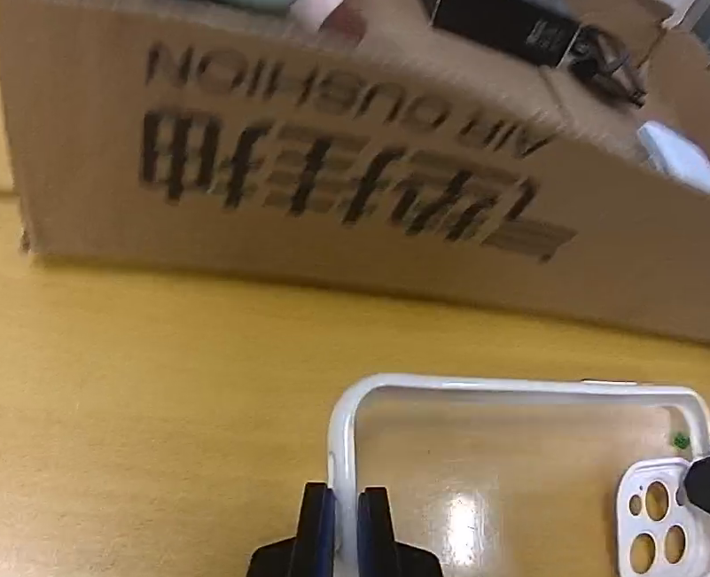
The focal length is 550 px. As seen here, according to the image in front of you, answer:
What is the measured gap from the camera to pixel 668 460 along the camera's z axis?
16.9 cm

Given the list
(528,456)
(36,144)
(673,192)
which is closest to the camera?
(36,144)

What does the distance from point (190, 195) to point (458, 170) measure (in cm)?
7.0

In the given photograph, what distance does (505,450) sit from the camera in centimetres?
16.5

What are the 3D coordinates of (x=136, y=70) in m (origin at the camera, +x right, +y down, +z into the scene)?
(-0.046, -0.048, 0.104)

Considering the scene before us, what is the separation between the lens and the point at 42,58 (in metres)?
0.097

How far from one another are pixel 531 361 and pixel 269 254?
103 mm

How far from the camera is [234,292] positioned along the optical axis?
169 mm

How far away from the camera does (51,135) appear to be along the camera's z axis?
113 millimetres

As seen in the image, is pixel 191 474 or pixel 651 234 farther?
pixel 651 234

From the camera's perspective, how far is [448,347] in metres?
0.185

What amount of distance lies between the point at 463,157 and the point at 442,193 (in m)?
0.014

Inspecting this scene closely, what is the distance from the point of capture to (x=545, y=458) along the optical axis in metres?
0.167

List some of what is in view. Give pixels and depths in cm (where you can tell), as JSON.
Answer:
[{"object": "black cable", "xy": [610, 65]}, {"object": "cardboard box", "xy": [344, 184], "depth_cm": 13.9}]

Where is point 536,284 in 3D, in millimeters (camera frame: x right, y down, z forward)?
(64, -2, 186)

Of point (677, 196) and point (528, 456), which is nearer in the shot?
point (677, 196)

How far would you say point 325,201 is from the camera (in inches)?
5.68
